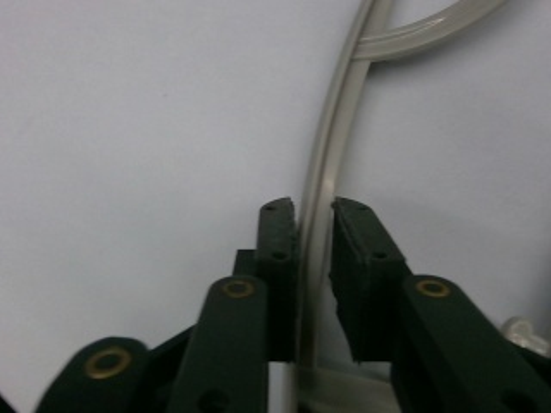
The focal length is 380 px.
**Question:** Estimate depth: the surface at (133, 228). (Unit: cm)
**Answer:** About 12.7 cm

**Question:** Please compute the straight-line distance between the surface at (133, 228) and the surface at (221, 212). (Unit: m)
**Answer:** About 0.031 m

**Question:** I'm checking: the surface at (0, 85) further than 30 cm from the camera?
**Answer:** No

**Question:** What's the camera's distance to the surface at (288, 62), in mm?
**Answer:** About 130 mm

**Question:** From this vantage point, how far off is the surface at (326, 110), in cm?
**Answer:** About 10.1 cm

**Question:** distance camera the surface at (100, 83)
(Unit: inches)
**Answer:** About 5.5 in

